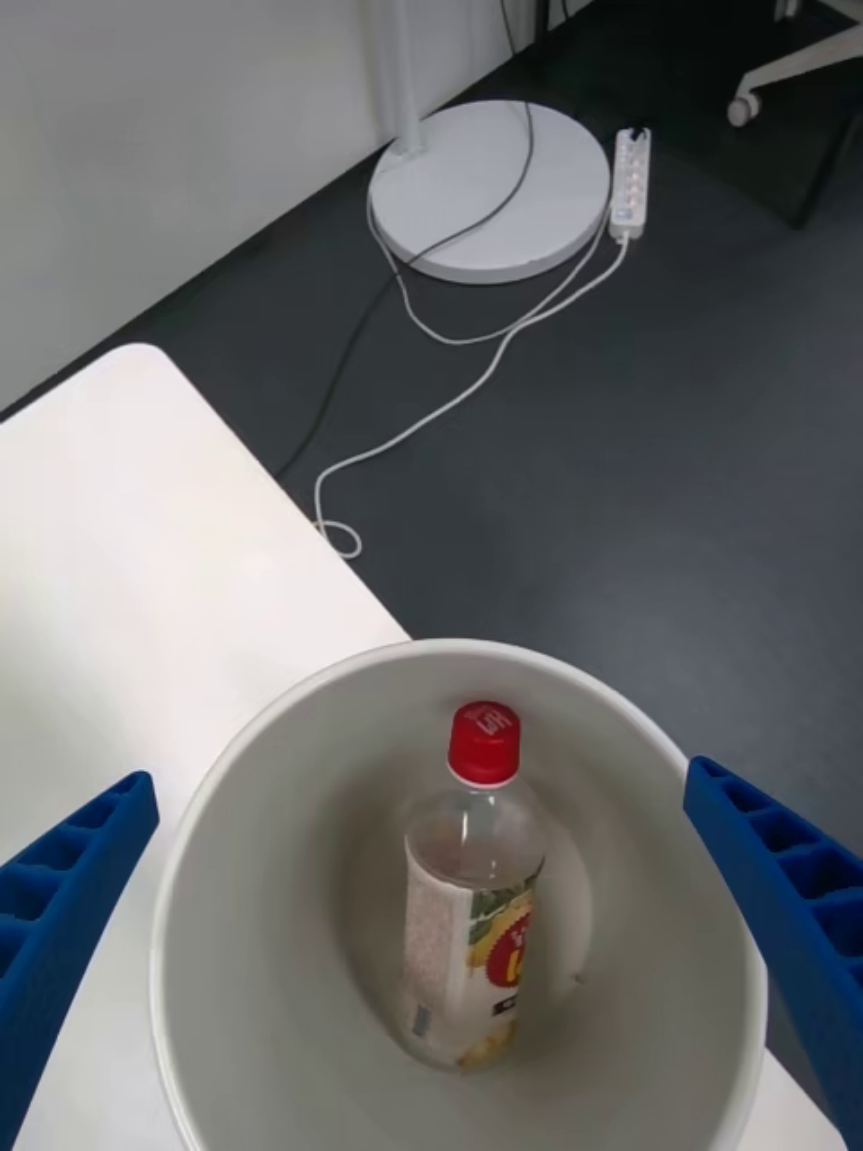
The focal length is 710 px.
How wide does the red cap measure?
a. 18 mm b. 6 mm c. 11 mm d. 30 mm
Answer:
d.
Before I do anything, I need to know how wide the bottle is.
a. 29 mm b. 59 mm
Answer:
b.
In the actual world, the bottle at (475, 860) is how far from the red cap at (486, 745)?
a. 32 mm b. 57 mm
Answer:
b.
